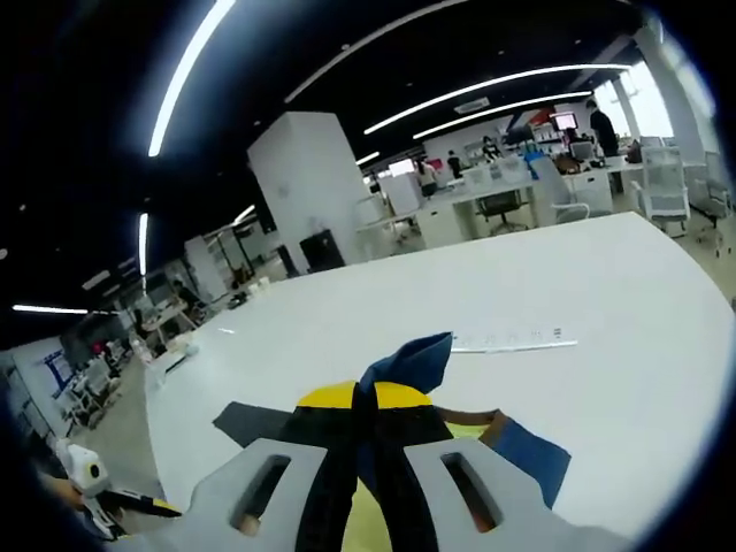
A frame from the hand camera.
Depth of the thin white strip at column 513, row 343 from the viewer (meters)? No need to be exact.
0.3
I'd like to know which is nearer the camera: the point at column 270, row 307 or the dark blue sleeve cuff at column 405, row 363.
dark blue sleeve cuff at column 405, row 363
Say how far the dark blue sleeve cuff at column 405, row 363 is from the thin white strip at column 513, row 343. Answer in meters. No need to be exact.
0.3
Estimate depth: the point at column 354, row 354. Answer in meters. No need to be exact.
0.5
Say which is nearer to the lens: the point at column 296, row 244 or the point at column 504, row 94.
point at column 296, row 244
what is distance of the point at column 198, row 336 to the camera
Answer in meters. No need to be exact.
1.2
